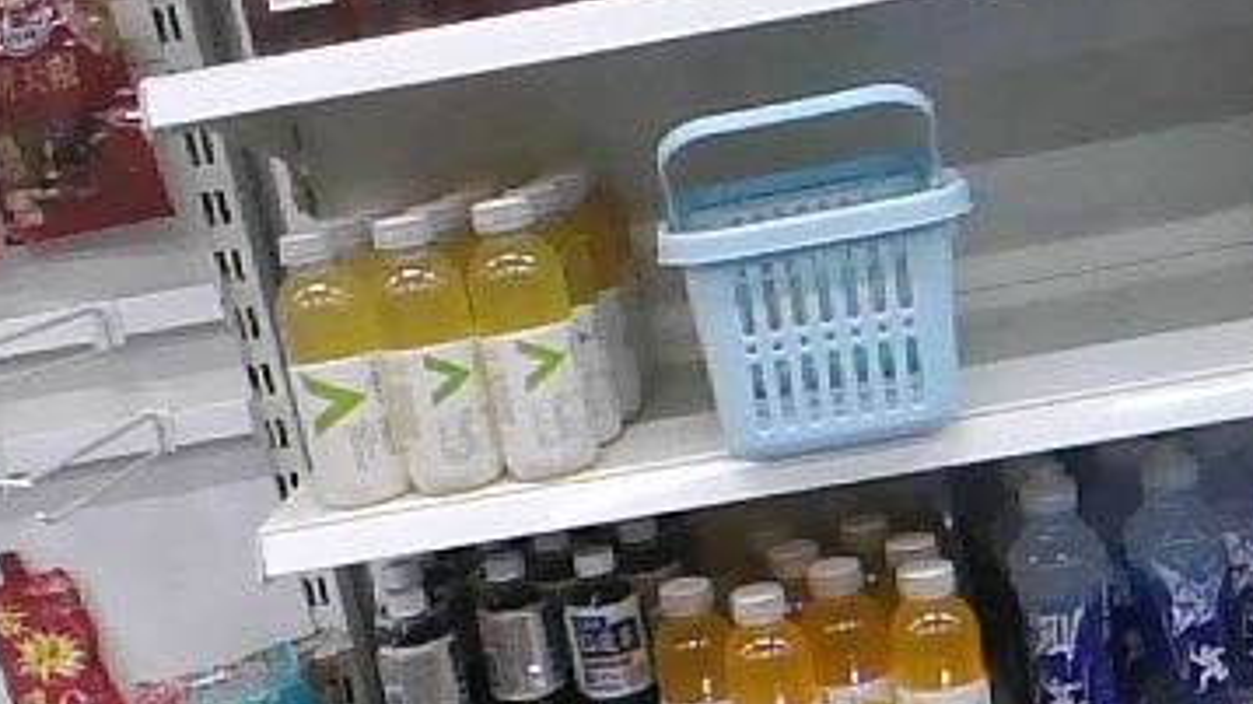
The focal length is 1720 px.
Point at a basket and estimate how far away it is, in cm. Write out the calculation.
Location: (820, 267)
Edges: (692, 297), (950, 248)
Span in the image = √((950 - 692)² + (297 - 248)²) = 263 px
Real span ≈ 16.1 cm
Distance from the camera = focal length · real span / span in the image = 1720 · 16.1 / 263 = 105.3 cm
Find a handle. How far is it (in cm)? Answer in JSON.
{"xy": [827, 106], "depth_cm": 104.4}
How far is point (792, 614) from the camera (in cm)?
127.6
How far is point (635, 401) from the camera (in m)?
1.28
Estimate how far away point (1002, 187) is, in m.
1.42
